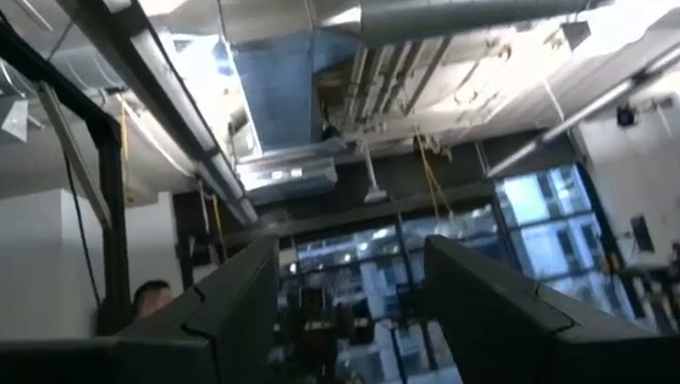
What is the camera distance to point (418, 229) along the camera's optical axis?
5356 mm

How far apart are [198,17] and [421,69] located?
6.995 feet

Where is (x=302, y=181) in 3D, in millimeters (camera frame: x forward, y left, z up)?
(5059, 486, 135)

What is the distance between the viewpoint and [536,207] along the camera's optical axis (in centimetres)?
520.2

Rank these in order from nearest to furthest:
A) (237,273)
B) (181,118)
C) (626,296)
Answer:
1. (237,273)
2. (181,118)
3. (626,296)

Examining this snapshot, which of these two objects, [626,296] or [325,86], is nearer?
[325,86]

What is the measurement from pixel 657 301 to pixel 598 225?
1537 mm

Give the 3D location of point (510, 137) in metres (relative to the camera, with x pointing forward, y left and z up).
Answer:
(5.634, -2.382, 0.762)

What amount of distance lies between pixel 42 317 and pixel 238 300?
446.3 centimetres

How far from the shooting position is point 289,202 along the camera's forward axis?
5.577 metres

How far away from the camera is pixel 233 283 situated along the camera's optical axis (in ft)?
0.242

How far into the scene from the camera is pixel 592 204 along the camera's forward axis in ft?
16.444

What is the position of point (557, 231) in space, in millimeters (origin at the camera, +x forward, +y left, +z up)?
(5073, -2708, -493)

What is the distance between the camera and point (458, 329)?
0.090 metres

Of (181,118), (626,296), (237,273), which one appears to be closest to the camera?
(237,273)

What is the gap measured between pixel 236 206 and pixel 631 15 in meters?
3.374

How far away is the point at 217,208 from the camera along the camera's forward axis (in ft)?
18.232

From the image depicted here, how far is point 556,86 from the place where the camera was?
4262mm

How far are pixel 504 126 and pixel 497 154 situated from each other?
50.2 cm

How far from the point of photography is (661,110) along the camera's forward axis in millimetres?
4427

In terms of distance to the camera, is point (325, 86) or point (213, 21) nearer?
point (213, 21)

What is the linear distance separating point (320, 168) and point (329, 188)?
24.40 inches

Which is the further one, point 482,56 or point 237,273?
point 482,56
